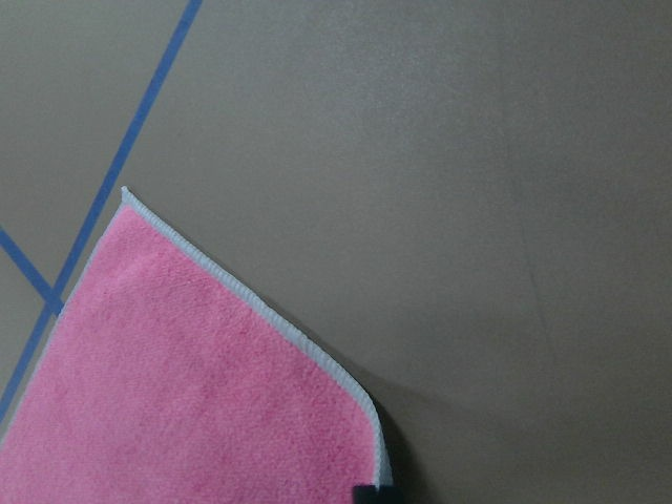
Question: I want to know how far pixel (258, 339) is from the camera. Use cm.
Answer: roughly 22.0 centimetres

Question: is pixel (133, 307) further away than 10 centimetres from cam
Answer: yes

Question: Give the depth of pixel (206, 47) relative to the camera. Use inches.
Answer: roughly 10.3 inches

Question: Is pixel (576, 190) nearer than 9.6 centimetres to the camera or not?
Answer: no

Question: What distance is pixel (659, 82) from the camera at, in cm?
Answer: roughly 15.8 centimetres

